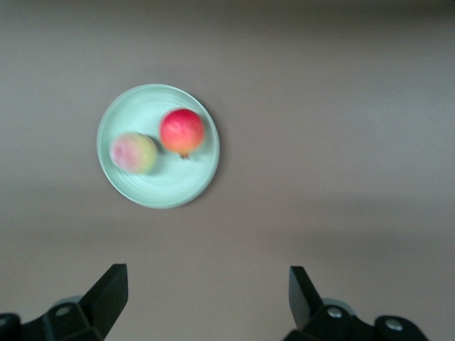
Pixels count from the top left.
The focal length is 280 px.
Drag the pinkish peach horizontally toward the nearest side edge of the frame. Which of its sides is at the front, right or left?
Left
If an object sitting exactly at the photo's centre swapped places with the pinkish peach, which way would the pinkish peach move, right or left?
Right
